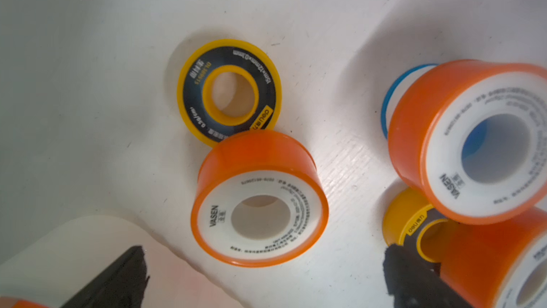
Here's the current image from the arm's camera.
- Judging by the image, how wide do you think the orange sealing tape spool at 252,230 is?
- 65 millimetres
